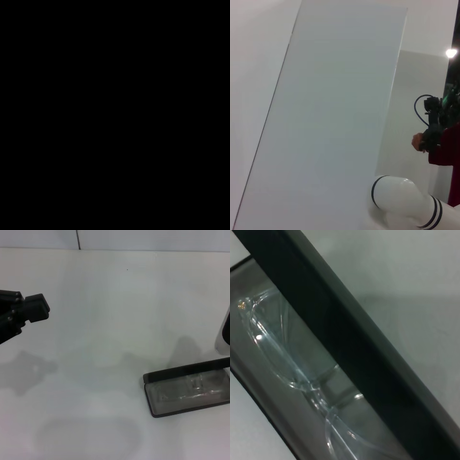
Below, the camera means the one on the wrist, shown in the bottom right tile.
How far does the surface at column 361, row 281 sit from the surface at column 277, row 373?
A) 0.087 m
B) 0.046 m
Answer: A
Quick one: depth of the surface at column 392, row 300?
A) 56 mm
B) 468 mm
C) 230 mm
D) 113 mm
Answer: C
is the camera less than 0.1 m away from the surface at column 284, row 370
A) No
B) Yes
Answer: A
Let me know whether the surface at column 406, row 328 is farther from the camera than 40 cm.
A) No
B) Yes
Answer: A
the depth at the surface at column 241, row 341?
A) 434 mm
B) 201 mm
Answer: B
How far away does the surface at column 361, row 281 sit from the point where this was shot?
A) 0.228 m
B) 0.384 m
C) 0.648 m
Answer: A
